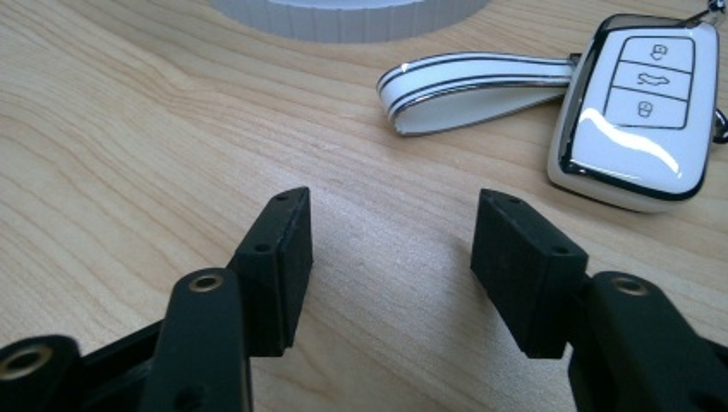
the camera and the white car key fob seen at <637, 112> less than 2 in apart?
No.
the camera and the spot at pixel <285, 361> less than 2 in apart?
No.
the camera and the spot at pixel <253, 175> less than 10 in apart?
Yes.
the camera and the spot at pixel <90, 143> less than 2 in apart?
No.
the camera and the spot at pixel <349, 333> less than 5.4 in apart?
Yes.
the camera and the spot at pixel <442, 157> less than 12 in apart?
Yes.
